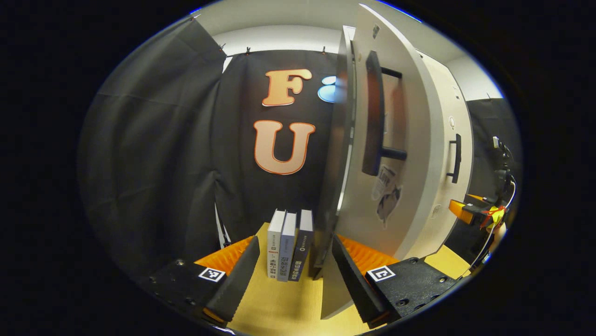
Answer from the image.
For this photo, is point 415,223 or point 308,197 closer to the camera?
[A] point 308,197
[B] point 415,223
[B]
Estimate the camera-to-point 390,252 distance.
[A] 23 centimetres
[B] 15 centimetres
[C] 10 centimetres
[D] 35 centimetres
[C]
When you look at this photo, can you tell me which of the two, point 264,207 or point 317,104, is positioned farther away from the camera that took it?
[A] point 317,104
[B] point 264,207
[B]
